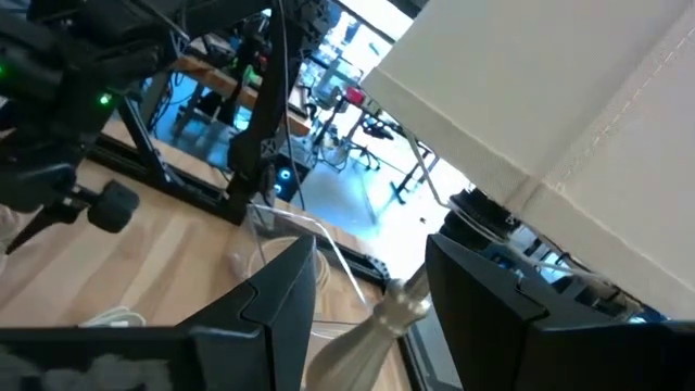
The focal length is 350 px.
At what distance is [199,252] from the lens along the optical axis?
0.549 m

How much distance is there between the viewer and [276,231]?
0.705 metres

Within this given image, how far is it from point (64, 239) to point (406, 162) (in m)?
4.664

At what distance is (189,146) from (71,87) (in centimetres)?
210.8

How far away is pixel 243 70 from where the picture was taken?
160.0cm

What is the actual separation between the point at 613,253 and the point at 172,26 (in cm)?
38.0

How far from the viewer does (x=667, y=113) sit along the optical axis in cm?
12.1

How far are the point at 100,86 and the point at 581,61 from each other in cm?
35.9

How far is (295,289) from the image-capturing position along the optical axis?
0.249 ft

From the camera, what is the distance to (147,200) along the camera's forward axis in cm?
58.1

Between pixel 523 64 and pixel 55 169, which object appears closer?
pixel 523 64

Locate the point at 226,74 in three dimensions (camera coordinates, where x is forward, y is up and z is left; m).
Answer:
(1.543, 0.522, 0.524)

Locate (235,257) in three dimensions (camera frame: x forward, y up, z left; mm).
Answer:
(583, -107, 183)

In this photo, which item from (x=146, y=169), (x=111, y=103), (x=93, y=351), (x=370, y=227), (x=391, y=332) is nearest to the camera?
(x=93, y=351)

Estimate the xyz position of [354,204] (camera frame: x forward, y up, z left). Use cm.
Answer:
(359.0, -11.4, -8.7)

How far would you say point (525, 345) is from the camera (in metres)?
0.064

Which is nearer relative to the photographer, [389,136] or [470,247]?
[470,247]

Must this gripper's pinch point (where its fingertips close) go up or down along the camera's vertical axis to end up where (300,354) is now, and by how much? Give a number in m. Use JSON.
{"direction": "down", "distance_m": 0.020}

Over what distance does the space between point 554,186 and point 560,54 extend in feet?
0.191

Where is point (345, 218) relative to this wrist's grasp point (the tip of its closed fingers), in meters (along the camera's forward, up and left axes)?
(3.058, -0.209, 0.011)

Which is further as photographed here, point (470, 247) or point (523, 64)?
point (470, 247)

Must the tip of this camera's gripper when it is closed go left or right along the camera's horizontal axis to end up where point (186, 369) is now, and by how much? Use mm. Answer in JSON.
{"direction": "left", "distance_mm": 27}

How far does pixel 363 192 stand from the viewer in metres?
4.033

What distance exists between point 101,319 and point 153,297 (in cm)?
7.1

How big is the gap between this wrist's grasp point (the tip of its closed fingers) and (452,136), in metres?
0.077

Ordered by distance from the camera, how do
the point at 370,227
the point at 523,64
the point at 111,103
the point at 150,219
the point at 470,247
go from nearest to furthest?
the point at 523,64 → the point at 470,247 → the point at 111,103 → the point at 150,219 → the point at 370,227

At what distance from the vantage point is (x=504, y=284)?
7.6cm
